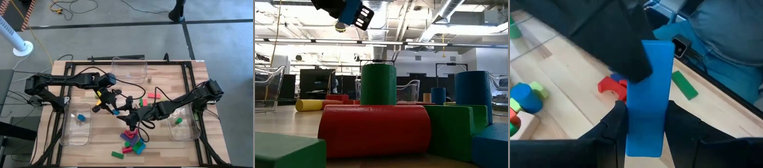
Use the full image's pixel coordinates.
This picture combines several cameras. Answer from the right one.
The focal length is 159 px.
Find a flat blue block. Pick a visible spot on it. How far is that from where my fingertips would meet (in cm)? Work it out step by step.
Where the fingertips would meet: pixel (644, 109), depth ≈ 11.0 cm
Flat blue block: pixel (648, 97), depth ≈ 8.9 cm
Ahead = object depth − fingertip depth = 8.9 − 11.0 = -2.1 cm
Right of the fingertips ≈ 0.0 cm
Down from the fingertips ≈ -1.0 cm
Straight-line distance = √(ahead² + right² + down²) = √((-2.1)² + 0.0² + (-1.0)²) = 2.3 cm
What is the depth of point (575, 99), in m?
0.33
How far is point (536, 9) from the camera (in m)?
0.07
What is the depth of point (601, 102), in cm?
33.0
